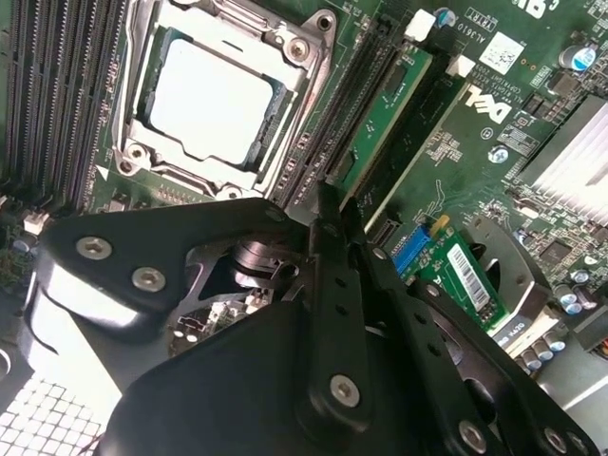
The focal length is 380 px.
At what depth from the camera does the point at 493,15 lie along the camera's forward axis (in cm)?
13.9

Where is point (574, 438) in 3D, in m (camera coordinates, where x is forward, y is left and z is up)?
(0.082, -0.060, -0.047)

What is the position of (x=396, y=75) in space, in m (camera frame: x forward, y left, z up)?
(0.144, -0.036, 0.058)

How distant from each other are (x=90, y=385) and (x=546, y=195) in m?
0.18

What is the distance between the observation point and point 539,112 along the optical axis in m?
0.15

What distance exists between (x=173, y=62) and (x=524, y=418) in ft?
0.52

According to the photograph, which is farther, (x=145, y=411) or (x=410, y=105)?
(x=410, y=105)

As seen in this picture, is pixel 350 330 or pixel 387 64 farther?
pixel 387 64

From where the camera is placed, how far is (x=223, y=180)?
17.4cm

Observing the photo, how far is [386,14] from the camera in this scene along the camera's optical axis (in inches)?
5.50

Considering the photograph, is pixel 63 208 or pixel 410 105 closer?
pixel 410 105

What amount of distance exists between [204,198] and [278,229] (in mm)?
81

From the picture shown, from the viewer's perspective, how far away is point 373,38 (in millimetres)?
144

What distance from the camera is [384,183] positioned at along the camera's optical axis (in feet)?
0.51

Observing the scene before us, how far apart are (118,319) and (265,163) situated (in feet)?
0.37

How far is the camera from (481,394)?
98 mm

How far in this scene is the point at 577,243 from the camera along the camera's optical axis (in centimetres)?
18.8
